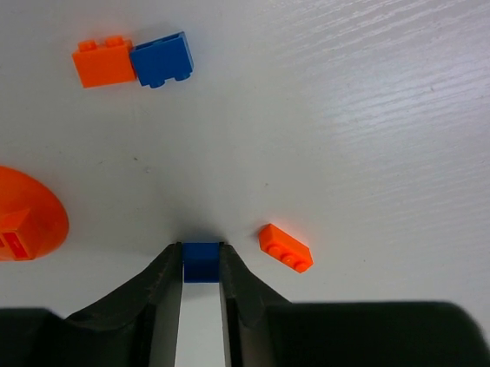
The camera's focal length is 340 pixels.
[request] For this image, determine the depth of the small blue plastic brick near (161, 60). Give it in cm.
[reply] 9.6 cm
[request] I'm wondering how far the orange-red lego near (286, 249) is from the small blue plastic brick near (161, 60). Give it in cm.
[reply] 8.6 cm
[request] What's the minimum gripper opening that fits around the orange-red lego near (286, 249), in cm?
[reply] 1.1 cm
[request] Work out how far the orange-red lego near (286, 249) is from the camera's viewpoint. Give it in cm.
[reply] 14.0 cm
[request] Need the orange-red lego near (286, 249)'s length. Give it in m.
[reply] 0.026 m
